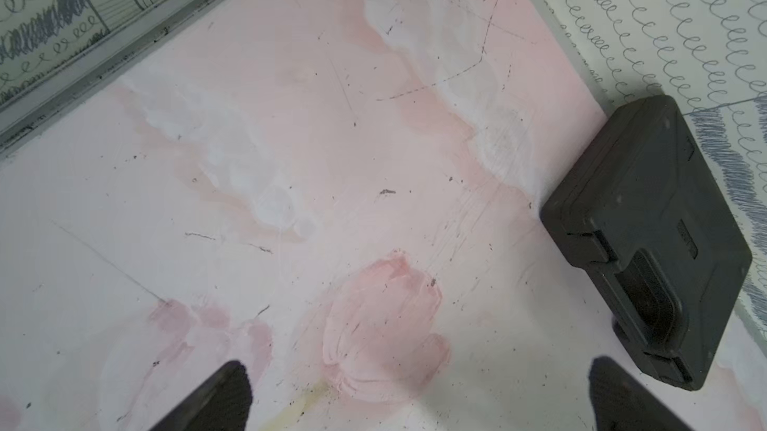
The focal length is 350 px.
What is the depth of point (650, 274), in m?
0.35
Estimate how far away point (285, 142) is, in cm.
26.2
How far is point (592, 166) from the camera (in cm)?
35.0
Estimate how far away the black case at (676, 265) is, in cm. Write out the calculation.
True span ≈ 23.5 cm
Edges: (594, 139), (721, 335)
Apparent span = √((721 - 594)² + (335 - 139)²) = 234 px
Depth = focal length · true span / apparent span = 350 · 23.5 / 234 = 35.1 cm
